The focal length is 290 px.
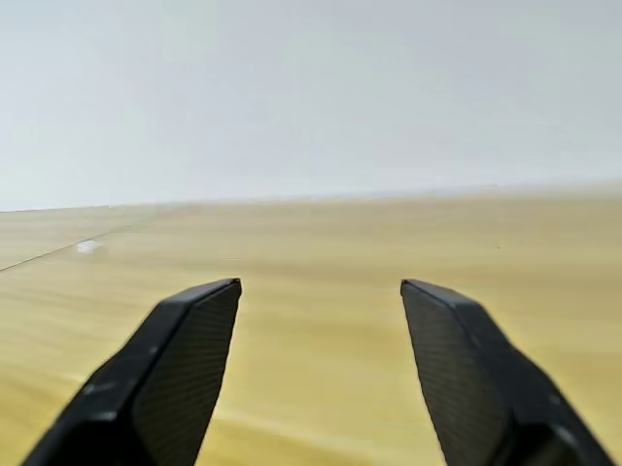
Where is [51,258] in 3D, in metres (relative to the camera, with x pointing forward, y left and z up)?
(0.453, 0.409, -0.009)

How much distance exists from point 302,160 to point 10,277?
47.1cm

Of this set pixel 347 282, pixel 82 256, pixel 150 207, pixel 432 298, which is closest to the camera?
pixel 432 298

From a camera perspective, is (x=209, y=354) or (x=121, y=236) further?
(x=121, y=236)

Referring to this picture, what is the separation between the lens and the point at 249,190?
1.976ft

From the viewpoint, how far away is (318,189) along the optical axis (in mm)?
561

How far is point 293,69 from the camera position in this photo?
487 millimetres

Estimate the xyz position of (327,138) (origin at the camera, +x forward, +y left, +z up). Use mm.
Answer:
(517, -20, 202)

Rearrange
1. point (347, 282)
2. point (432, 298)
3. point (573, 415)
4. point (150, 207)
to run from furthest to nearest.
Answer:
point (150, 207)
point (347, 282)
point (432, 298)
point (573, 415)

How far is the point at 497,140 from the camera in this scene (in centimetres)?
45.7

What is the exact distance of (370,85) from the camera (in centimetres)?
46.7

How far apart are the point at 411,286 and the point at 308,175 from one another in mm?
489

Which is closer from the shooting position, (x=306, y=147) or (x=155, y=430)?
(x=155, y=430)

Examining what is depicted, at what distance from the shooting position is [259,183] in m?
0.59

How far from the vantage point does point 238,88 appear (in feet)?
1.72

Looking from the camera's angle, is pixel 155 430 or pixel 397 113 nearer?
pixel 155 430

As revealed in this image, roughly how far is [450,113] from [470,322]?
0.48 m

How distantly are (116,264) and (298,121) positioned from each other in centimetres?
36.6

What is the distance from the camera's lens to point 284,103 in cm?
51.4

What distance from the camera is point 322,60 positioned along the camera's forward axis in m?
0.47

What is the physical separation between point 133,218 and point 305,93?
43.7cm

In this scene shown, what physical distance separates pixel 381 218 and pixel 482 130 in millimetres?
204

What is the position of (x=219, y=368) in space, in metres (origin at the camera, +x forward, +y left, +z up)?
(0.087, 0.028, -0.034)
